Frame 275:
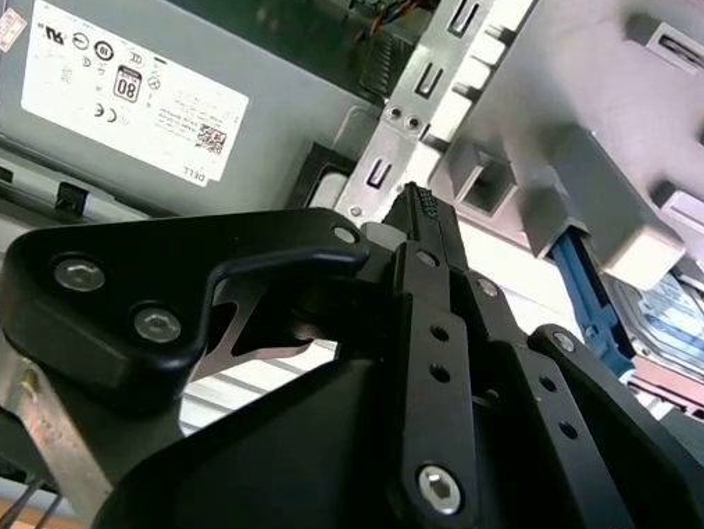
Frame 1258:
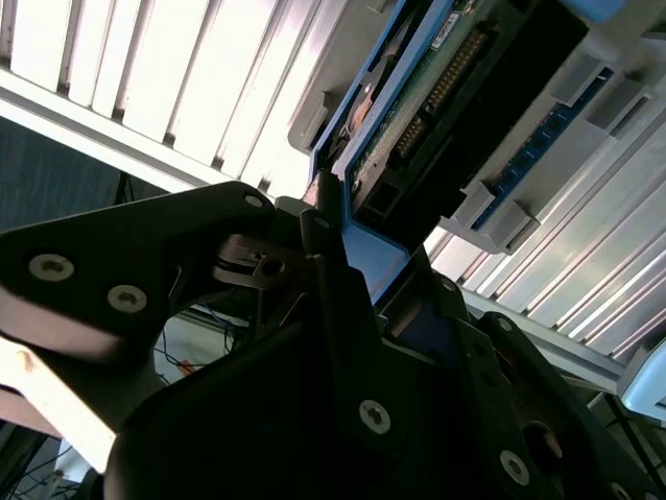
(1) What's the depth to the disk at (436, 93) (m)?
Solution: 0.112
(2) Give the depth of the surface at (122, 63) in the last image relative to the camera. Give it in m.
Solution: 0.286
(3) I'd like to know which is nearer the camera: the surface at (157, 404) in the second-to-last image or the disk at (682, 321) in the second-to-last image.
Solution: surface at (157, 404) in the second-to-last image
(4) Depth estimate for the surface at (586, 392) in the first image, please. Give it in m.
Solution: 0.104
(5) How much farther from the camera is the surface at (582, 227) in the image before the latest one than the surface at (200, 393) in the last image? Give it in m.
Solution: 0.278
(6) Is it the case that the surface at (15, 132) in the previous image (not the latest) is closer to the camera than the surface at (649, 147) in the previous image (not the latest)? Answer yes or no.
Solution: yes
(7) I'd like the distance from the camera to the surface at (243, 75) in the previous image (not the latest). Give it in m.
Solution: 0.197
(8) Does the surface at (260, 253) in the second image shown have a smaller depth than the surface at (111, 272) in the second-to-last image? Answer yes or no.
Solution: no
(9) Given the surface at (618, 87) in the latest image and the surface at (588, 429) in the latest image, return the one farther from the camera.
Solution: surface at (618, 87) in the latest image
